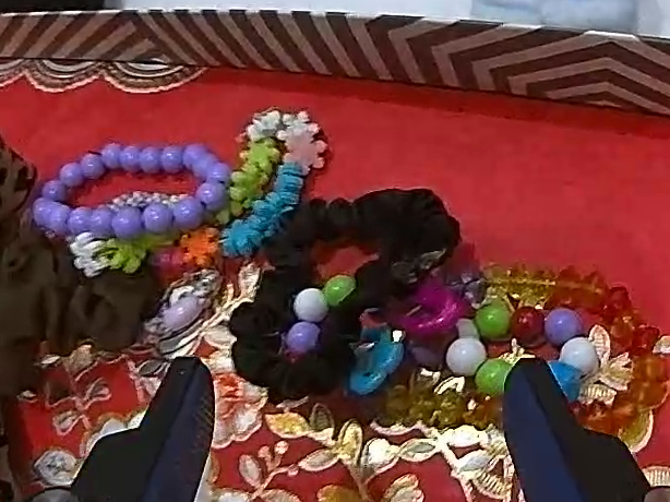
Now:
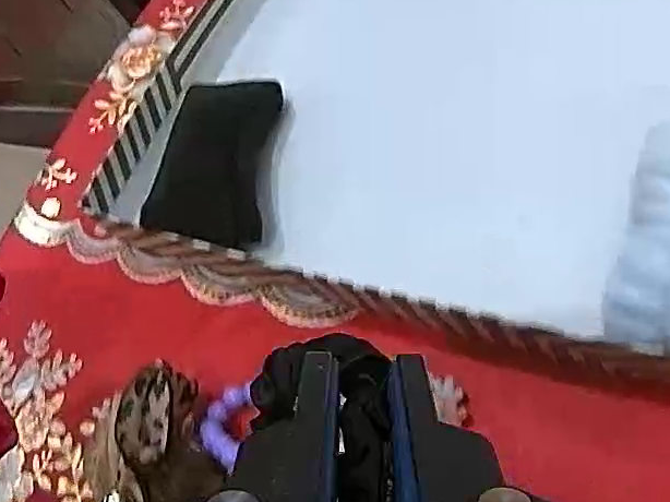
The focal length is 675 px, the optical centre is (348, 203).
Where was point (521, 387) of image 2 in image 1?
[385, 119]
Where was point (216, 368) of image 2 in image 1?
[56, 151]
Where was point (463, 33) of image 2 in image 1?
out of view
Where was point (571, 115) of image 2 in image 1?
out of view
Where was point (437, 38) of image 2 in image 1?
out of view
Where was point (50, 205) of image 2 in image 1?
out of view
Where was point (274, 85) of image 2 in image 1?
out of view
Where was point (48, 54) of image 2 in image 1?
out of view
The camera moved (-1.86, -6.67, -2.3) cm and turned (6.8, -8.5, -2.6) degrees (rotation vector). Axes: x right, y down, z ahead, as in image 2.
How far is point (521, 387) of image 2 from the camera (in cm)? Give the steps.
Match in image 1: (385, 119)
Lens distortion: too large to triangulate
Depth by eye ≈ 23.1 cm
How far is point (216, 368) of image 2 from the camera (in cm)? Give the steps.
Match in image 1: (56, 151)
Lens distortion: too large to triangulate
Depth by eye ≈ 28.9 cm
